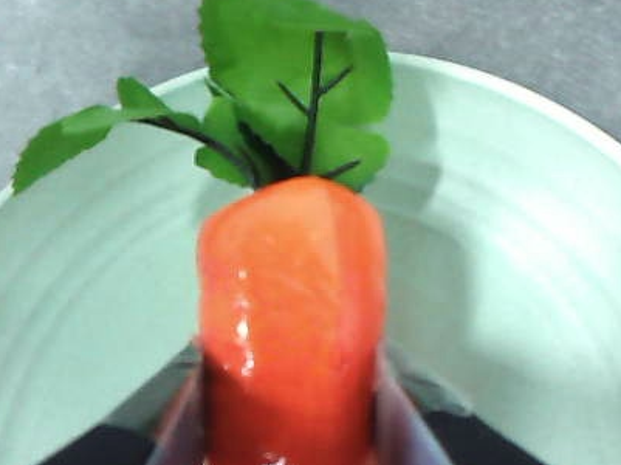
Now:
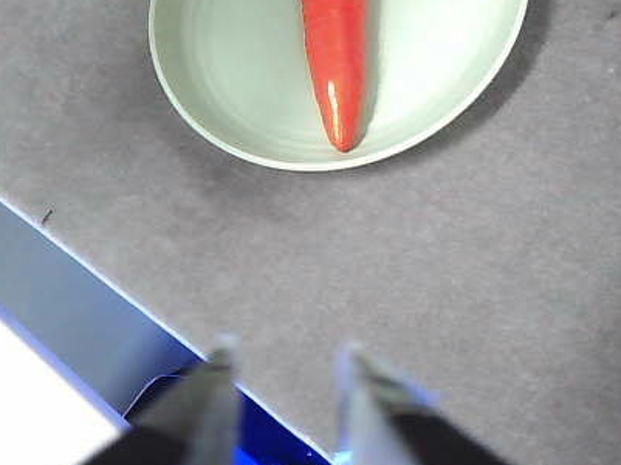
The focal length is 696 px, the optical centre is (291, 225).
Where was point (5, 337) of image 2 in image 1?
out of view
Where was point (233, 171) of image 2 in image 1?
out of view
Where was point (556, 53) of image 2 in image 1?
out of view
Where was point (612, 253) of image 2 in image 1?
out of view
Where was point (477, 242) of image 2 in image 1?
out of view
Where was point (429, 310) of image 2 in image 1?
out of view
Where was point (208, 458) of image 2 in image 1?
on the gripper
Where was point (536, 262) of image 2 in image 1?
out of view
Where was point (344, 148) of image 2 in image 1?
out of view
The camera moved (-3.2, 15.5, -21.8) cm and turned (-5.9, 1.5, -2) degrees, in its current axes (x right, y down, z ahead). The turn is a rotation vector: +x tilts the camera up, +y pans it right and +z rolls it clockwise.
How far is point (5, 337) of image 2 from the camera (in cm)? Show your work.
In image 1: out of view, so can't triangulate
Depth by eye ≈ 37.8 cm
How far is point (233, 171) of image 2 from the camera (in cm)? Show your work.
In image 1: out of view, so can't triangulate
Depth by eye ≈ 37.4 cm
